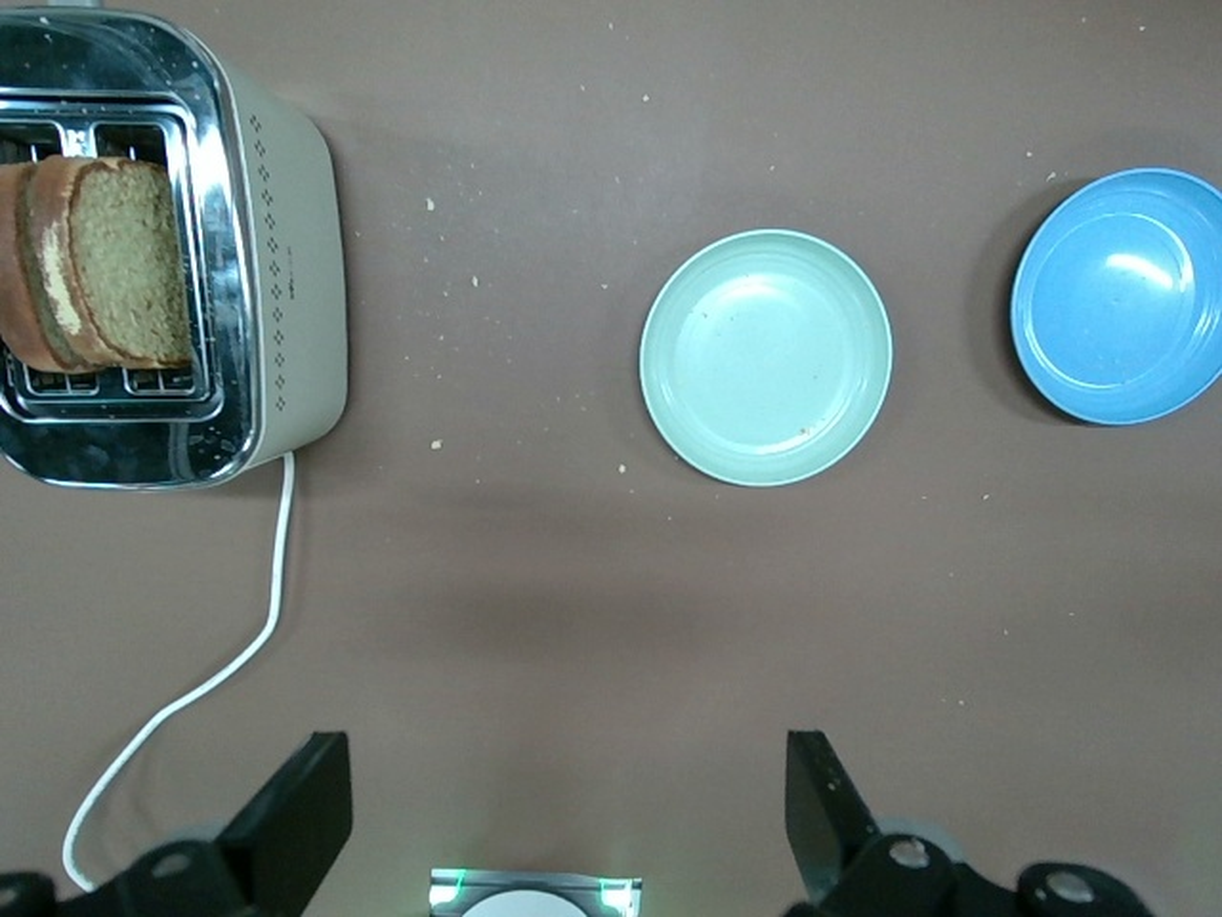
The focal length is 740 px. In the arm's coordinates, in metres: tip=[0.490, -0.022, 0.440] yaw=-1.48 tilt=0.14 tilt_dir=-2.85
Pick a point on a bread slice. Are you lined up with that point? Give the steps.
Bread slice: pixel (104, 230)
Where the gripper would land: (588, 420)
Error right in the image ≈ -0.237 m
Error up in the image ≈ 0.135 m
Image right, in the arm's axes = (cos(yaw), sin(yaw)) = (cos(-1.48), sin(-1.48)) = (0.091, -0.996)
Image up, in the arm's axes = (-sin(yaw), cos(yaw)) = (0.996, 0.091)
Move = error right · image right + error up · image up = -0.237 · (0.091, -0.996) + 0.135 · (0.996, 0.091) = (0.113, 0.248) m
Target = tip + move = (0.490, -0.022) + (0.113, 0.248) = (0.603, 0.226) m
Distance to move = √(0.113² + 0.248²) = 0.273 m
Lined up (within 0.02 m)? 0.273 ≥ 0.02, so no
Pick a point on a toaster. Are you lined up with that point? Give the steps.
Toaster: pixel (100, 81)
Where the gripper would land: (588, 420)
Error right in the image ≈ -0.241 m
Error up in the image ≈ 0.210 m
Image right, in the arm's axes = (cos(yaw), sin(yaw)) = (cos(-1.48), sin(-1.48)) = (0.091, -0.996)
Image up, in the arm's axes = (-sin(yaw), cos(yaw)) = (0.996, 0.091)
Move = error right · image right + error up · image up = -0.241 · (0.091, -0.996) + 0.210 · (0.996, 0.091) = (0.187, 0.259) m
Target = tip + move = (0.490, -0.022) + (0.187, 0.259) = (0.677, 0.237) m
Distance to move = √(0.187² + 0.259²) = 0.319 m
Lined up (within 0.02 m)? 0.319 ≥ 0.02, so no
